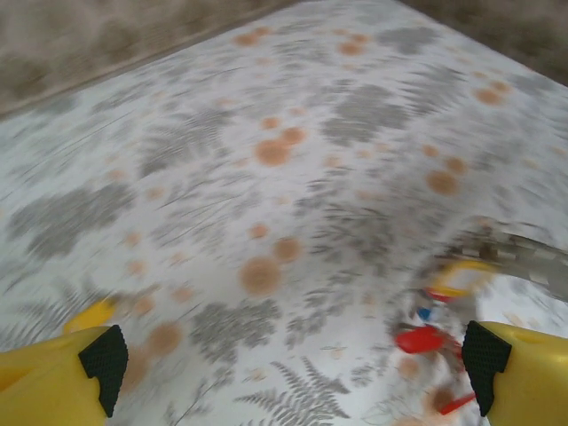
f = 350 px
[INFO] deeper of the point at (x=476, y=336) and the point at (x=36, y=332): point at (x=36, y=332)
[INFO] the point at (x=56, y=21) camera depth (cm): 46.0
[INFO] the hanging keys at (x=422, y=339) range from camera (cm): 32.1
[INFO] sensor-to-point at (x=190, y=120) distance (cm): 47.6
